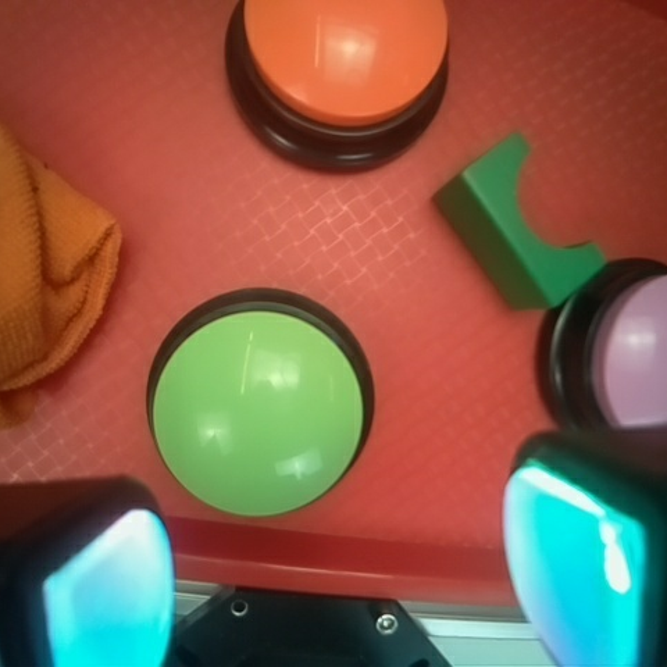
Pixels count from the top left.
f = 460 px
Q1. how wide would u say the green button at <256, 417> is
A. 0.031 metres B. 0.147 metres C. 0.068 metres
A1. C. 0.068 metres

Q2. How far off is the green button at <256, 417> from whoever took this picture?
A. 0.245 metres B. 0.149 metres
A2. B. 0.149 metres

